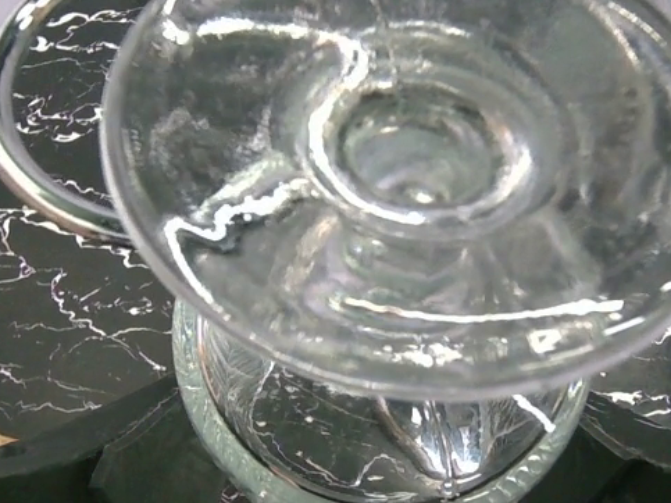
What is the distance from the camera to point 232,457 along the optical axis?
6.5 centimetres

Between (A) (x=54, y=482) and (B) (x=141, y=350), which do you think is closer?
(A) (x=54, y=482)

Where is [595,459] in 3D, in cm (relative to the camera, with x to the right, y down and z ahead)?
(4.1, 3.3, 8.0)

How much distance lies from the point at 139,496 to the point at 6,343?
0.44 m

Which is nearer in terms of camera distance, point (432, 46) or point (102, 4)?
point (432, 46)

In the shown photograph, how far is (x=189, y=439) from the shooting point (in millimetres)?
107

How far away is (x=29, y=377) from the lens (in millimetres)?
432

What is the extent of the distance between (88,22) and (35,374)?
1.365 feet

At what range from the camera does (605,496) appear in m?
0.08

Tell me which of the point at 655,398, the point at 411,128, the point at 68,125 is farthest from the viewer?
the point at 68,125

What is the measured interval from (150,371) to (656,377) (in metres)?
0.38

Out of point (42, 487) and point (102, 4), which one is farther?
point (102, 4)

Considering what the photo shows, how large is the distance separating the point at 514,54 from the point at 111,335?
440 millimetres

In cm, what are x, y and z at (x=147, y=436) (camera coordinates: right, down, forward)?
(-3.0, 3.0, 8.6)

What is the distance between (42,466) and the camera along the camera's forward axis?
6.6 cm

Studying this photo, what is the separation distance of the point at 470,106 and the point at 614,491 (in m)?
0.06

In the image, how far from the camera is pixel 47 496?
0.201ft

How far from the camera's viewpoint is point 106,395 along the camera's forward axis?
416mm

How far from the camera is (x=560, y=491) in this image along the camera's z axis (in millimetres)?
96

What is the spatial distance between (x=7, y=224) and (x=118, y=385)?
20.6cm

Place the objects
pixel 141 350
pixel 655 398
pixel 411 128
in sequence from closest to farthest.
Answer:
pixel 411 128, pixel 655 398, pixel 141 350

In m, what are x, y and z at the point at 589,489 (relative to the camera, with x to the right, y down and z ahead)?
(0.041, 0.039, 0.082)

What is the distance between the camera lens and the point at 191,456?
10.8 centimetres
